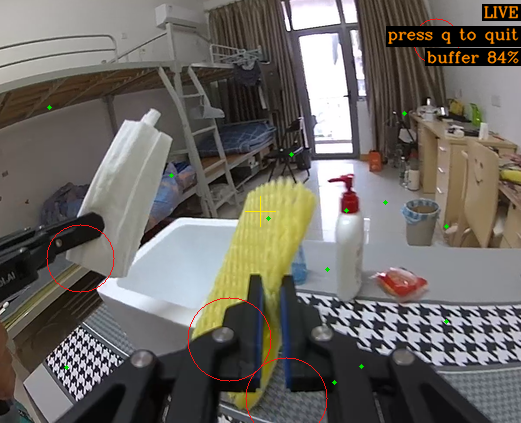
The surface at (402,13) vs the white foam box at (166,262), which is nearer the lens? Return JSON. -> {"estimate": "white foam box at (166,262)"}
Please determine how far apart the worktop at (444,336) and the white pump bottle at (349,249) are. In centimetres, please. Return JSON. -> {"estimate_cm": 19.6}
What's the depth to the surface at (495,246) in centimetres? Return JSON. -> {"estimate_cm": 74.7}
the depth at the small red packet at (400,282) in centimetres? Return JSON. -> {"estimate_cm": 37.3}
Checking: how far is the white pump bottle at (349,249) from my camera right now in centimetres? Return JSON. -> {"estimate_cm": 35.3}
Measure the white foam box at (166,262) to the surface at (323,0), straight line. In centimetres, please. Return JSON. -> {"estimate_cm": 424.7}
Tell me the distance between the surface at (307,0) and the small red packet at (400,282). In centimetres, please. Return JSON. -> {"estimate_cm": 425.6}
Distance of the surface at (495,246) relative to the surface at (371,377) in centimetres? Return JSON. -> {"estimate_cm": 114.2}
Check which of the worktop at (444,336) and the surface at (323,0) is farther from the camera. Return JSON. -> {"estimate": "surface at (323,0)"}
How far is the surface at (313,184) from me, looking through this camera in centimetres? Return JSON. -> {"estimate_cm": 304.7}
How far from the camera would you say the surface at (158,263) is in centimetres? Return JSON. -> {"estimate_cm": 33.4}
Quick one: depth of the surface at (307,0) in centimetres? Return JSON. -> {"estimate_cm": 302.4}
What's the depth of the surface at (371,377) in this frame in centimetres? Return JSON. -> {"estimate_cm": 6.2}
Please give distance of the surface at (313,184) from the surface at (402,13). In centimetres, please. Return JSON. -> {"estimate_cm": 275.6}
